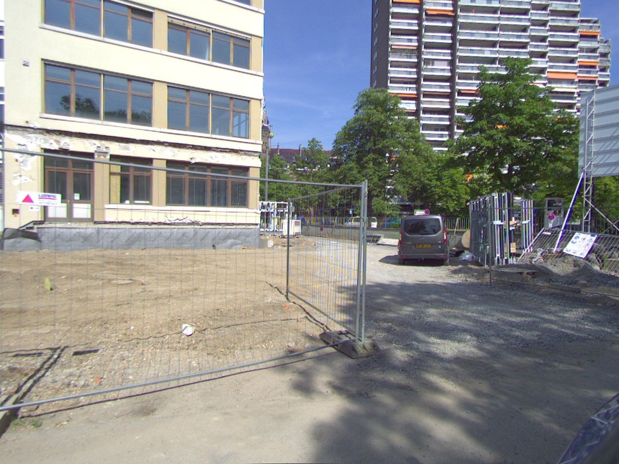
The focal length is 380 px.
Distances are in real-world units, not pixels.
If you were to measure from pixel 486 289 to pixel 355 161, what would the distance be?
2428 cm

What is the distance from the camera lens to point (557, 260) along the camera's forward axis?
43.1 ft

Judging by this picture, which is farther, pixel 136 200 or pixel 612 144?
pixel 136 200

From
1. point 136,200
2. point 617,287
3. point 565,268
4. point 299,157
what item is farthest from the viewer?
point 299,157

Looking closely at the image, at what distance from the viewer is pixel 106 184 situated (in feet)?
65.3

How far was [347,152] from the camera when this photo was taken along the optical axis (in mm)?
33264

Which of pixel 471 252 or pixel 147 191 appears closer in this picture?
pixel 471 252

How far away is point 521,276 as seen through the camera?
10.2m

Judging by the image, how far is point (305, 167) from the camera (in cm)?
4430

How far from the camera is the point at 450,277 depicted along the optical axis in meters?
10.9

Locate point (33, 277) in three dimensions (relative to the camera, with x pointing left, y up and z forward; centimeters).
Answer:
(643, -101, 870)

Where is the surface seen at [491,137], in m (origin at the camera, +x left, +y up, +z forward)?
(-10.76, 5.36, 23.08)

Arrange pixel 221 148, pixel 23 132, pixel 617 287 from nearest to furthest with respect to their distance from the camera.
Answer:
1. pixel 617 287
2. pixel 23 132
3. pixel 221 148

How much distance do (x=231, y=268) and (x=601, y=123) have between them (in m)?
15.9

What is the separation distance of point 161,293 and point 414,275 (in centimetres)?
727

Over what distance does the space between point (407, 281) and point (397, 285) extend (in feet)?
2.13

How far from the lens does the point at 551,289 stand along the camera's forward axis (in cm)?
882

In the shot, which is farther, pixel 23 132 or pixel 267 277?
pixel 23 132

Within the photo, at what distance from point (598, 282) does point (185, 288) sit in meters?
10.1

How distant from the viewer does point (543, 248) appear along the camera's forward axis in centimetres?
1836

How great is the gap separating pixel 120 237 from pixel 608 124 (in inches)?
909

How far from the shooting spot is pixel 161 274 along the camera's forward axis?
9.89 meters

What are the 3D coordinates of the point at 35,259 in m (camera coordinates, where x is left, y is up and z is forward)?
(8.59, -0.82, 11.70)
